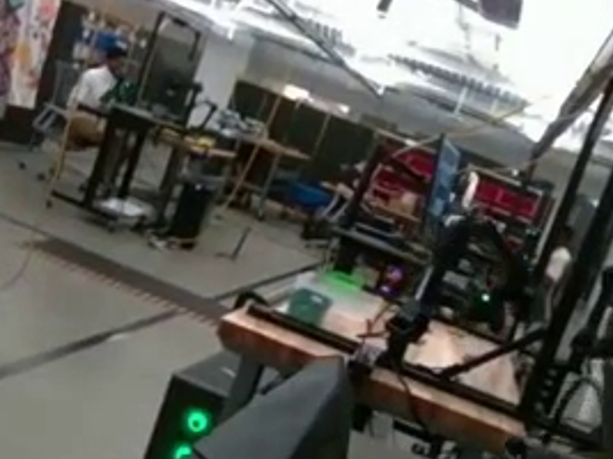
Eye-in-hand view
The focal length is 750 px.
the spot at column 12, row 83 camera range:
6.22 m.
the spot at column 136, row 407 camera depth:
3.31 m.
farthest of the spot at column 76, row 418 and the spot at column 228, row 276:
The spot at column 228, row 276.
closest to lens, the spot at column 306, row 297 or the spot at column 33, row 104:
The spot at column 306, row 297.
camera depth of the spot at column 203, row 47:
6.22 m.
